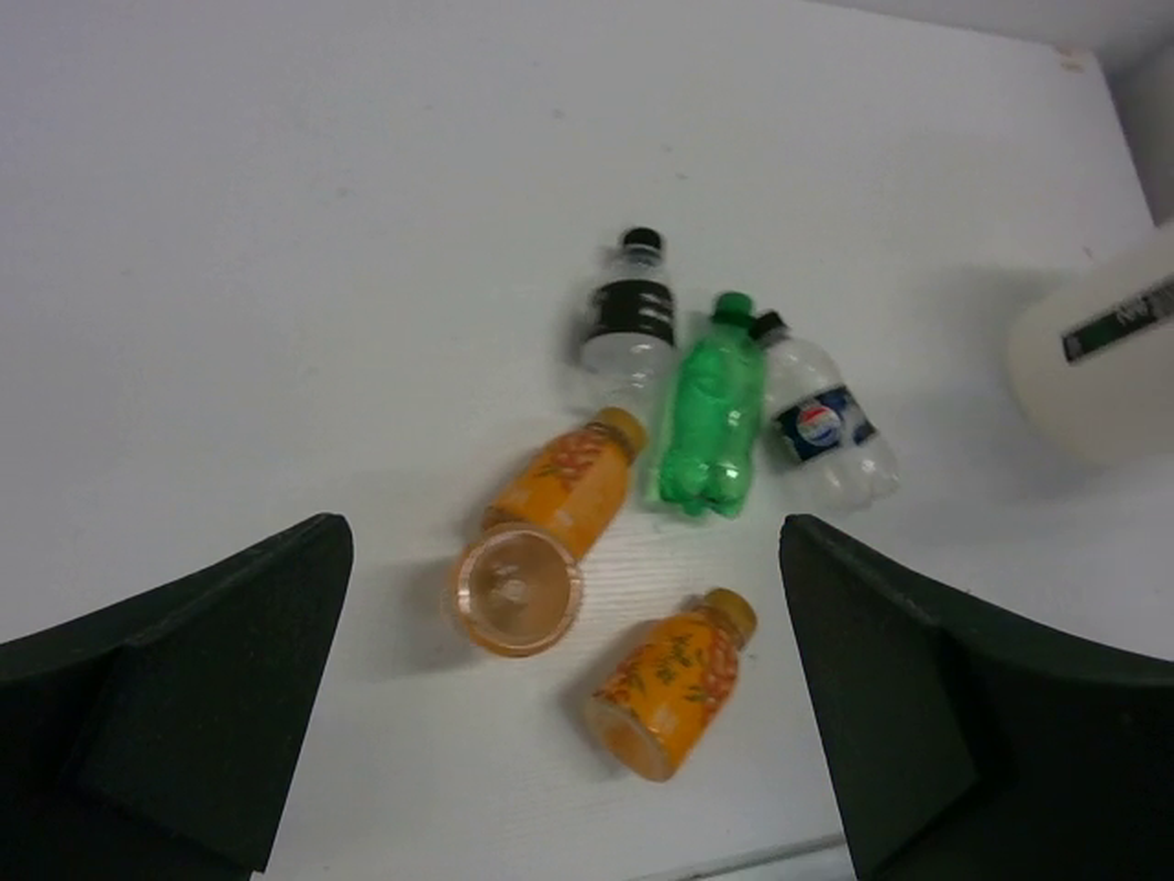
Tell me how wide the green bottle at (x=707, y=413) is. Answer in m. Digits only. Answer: 0.061
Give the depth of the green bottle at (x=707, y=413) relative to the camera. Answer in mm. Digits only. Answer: 471
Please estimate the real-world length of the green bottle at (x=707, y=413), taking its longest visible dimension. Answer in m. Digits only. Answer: 0.160
